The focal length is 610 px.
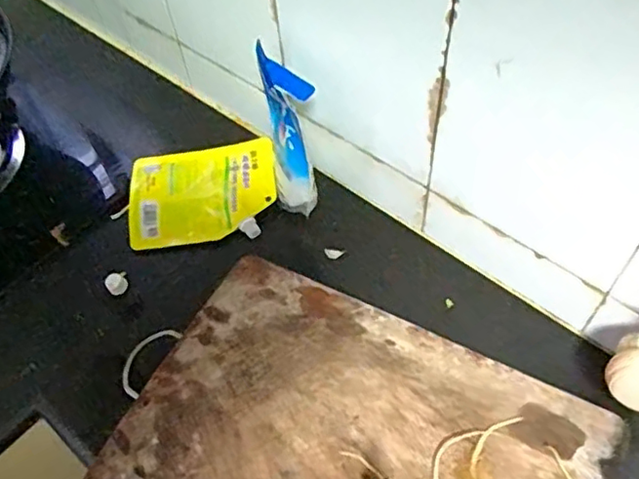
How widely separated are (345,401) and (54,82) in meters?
0.616

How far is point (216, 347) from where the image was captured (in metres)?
0.605

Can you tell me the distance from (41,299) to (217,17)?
0.617 m

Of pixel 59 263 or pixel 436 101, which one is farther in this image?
pixel 59 263

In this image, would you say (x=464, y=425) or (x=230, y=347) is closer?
(x=464, y=425)

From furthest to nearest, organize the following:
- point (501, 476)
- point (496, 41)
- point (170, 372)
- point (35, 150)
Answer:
point (35, 150), point (170, 372), point (501, 476), point (496, 41)

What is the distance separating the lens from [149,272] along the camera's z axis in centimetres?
71.0

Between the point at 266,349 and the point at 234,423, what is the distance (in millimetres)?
80

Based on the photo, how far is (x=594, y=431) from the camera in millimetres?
537

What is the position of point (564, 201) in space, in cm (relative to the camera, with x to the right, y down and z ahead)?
(21.7, -3.4, 54.3)

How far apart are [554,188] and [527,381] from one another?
18.2cm

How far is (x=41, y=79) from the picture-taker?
85.0 cm

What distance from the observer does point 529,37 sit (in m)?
0.443

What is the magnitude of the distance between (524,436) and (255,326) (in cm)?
27.4

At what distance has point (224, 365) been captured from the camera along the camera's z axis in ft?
1.953

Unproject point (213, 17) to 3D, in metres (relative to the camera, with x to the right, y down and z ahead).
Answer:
(-0.189, -0.394, 1.086)

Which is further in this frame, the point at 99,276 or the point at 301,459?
the point at 99,276

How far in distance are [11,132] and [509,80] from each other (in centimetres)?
66.7

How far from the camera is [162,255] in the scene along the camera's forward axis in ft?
2.350

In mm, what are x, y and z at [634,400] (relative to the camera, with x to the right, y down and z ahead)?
(262, 134, 507)

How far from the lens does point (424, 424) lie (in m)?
0.553

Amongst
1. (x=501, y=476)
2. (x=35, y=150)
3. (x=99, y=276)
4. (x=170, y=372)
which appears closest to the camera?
(x=501, y=476)

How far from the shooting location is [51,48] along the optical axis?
86.9 centimetres
